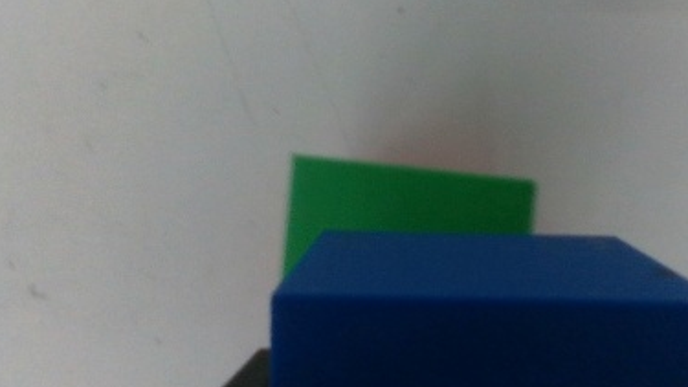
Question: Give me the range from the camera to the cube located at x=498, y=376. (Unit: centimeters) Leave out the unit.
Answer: 10.5

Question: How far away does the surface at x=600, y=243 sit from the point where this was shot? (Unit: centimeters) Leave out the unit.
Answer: 17.1

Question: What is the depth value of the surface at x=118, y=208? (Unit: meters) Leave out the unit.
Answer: 0.275

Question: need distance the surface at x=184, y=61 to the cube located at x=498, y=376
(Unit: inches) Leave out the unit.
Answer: 7.7

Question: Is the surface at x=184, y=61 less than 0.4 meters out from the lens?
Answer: Yep

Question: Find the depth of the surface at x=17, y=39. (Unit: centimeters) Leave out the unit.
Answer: 27.8

